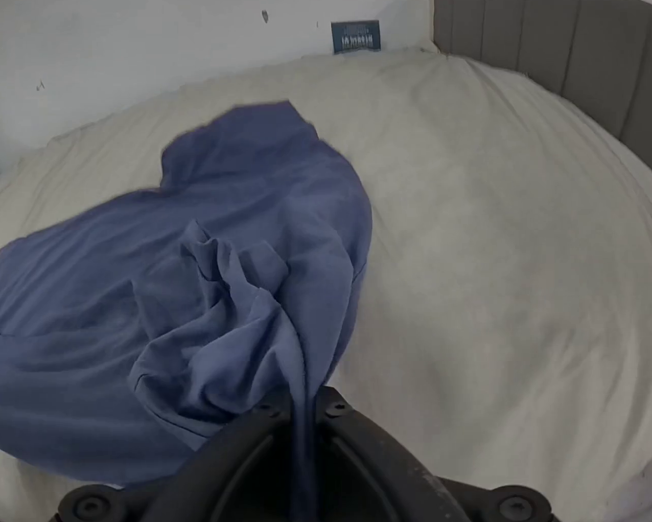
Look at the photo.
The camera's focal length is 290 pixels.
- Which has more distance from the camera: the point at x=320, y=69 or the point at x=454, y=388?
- the point at x=320, y=69
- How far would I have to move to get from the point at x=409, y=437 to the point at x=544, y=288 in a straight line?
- 15.0 cm
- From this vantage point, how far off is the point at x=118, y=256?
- 23.5 cm
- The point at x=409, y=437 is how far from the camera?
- 14.0 cm
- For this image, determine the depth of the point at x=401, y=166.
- 29.5 cm
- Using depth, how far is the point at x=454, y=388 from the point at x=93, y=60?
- 136.2 cm
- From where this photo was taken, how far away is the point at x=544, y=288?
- 18.3 cm
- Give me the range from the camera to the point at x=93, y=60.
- 67.2 cm
